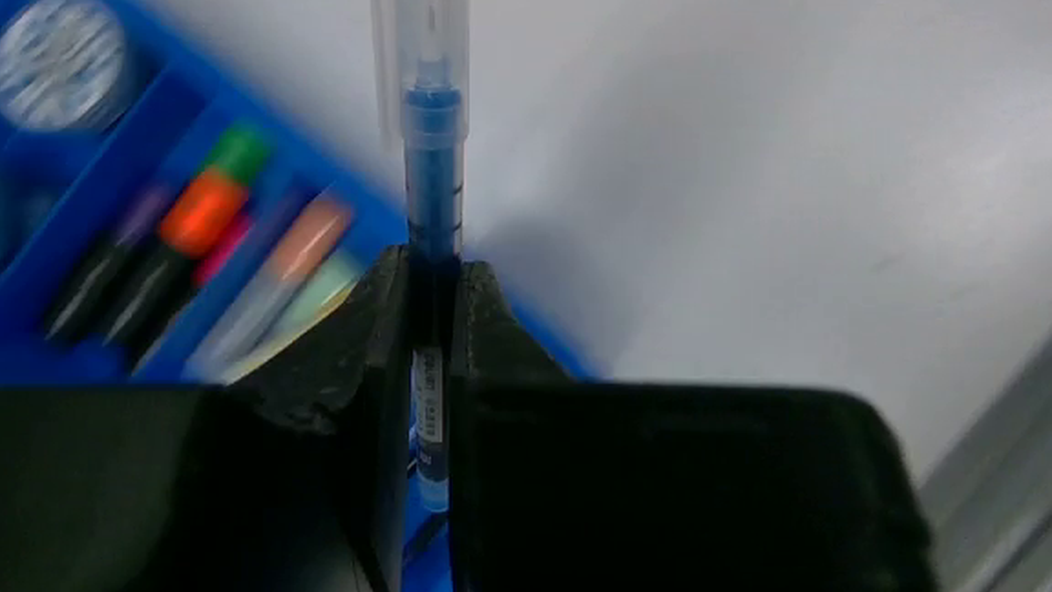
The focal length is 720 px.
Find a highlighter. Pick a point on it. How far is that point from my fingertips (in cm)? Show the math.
Where the fingertips would meet: pixel (438, 273), depth ≈ 14.9 cm
Highlighter: pixel (315, 232), depth ≈ 36.5 cm
Ahead = object depth - fingertip depth = 36.5 - 14.9 = 21.6 cm
Right of the fingertips ≈ -7.1 cm
Down from the fingertips ≈ 0.4 cm
Straight-line distance = √(ahead² + right² + down²) = √(21.6² + (-7.1)² + 0.4²) = 22.7 cm
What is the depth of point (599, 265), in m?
0.38
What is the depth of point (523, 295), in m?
0.38
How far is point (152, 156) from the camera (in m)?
0.38
